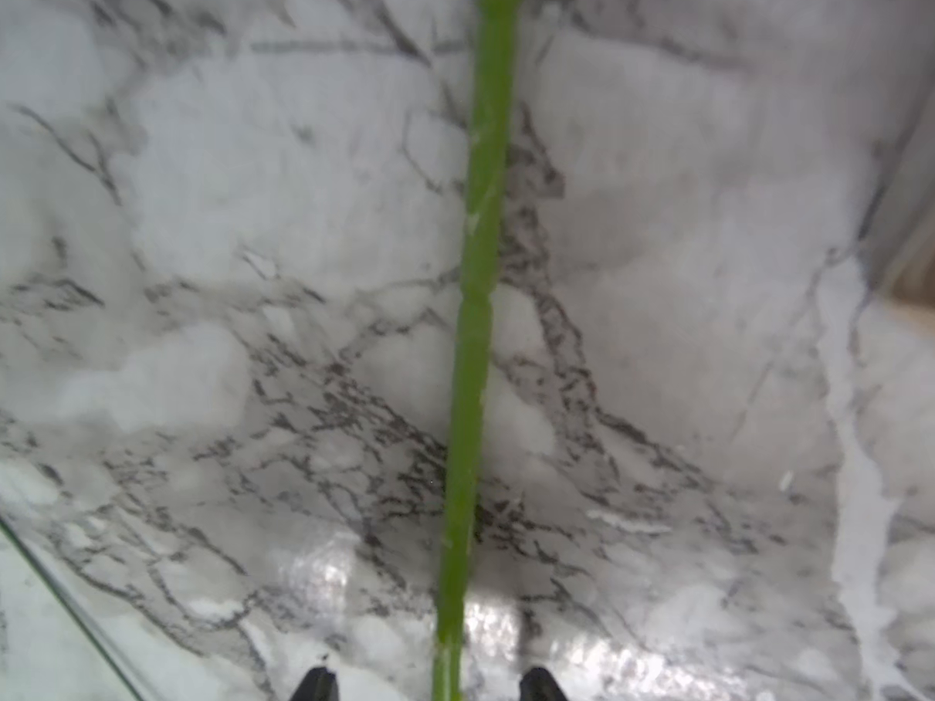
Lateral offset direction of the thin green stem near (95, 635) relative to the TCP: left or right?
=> Left
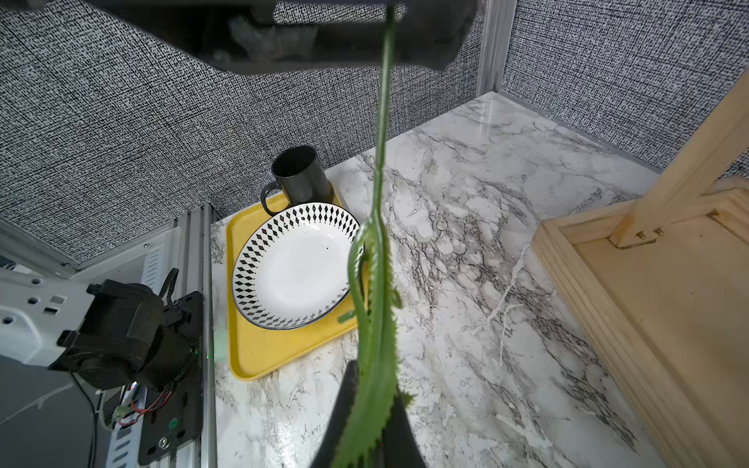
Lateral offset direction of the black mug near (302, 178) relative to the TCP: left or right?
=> Left
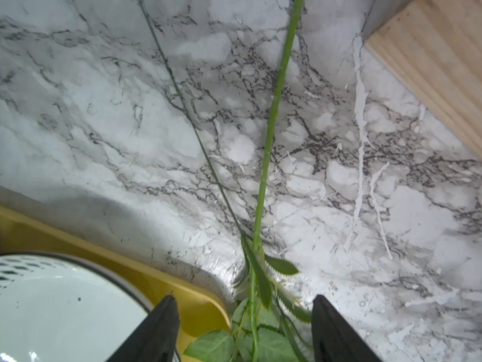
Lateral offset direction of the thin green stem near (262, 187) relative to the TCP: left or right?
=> Right
